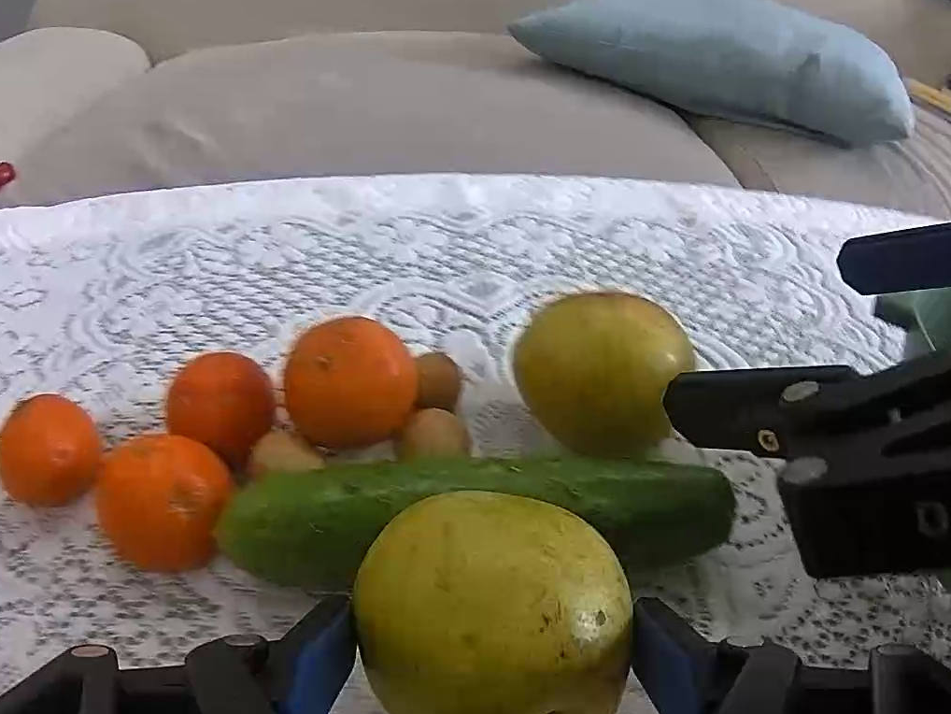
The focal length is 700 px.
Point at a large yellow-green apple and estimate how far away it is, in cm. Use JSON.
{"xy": [492, 606], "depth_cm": 12.2}
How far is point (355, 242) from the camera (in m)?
0.392
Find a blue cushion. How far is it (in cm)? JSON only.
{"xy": [720, 53], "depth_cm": 62.3}
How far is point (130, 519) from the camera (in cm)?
19.2
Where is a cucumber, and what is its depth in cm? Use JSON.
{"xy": [300, 530], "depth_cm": 19.2}
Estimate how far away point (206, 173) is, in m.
0.494
